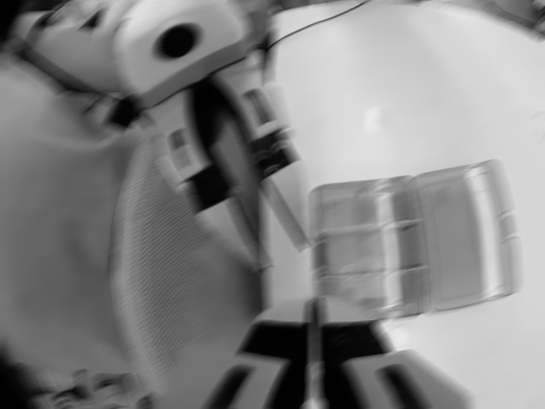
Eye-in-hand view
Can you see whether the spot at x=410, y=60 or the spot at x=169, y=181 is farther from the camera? The spot at x=410, y=60
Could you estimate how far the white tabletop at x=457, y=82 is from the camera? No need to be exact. 26 cm
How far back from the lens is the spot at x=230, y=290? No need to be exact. 29 cm
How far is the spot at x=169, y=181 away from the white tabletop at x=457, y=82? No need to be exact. 52 cm
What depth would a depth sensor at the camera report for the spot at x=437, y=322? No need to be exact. 20 cm
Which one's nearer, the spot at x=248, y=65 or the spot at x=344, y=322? The spot at x=344, y=322
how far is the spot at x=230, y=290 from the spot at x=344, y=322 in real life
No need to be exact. 24 cm
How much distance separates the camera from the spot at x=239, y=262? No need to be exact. 31 cm
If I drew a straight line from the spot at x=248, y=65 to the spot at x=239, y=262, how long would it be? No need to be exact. 26 cm
